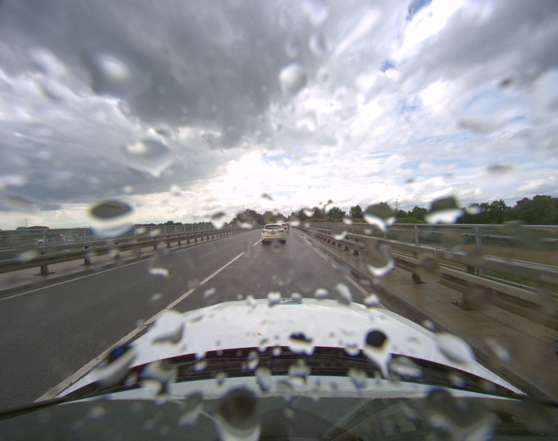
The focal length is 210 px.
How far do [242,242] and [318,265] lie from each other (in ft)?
32.3

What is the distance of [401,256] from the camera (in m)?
4.68

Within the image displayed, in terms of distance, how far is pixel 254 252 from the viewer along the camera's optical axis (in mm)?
10714

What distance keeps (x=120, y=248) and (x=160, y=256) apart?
1.56 metres

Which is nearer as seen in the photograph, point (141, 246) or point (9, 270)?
point (9, 270)

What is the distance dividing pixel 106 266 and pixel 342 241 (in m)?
9.37

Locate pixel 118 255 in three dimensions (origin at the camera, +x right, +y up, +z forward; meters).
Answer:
(-7.08, -1.52, 8.99)

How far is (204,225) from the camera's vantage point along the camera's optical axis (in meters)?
27.1

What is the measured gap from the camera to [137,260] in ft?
28.6

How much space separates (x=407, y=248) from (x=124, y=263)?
973cm

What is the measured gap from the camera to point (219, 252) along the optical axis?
34.6 feet

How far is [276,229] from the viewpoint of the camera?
14.3 meters

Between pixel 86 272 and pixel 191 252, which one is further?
pixel 191 252

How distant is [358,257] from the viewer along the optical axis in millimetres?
7945

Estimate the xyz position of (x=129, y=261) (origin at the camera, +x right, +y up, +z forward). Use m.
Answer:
(-6.31, -1.70, 8.60)

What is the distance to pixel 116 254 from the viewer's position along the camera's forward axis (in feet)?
29.5

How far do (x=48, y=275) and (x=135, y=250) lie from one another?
4.11 meters

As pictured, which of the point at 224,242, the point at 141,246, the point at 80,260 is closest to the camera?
the point at 80,260

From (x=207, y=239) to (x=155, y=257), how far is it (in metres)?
9.26

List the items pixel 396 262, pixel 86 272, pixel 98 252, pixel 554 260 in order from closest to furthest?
1. pixel 396 262
2. pixel 86 272
3. pixel 98 252
4. pixel 554 260

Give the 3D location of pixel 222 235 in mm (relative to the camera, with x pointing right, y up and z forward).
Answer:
(-6973, -1876, 24198)

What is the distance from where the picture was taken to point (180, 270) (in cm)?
676

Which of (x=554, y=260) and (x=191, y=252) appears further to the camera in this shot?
(x=554, y=260)
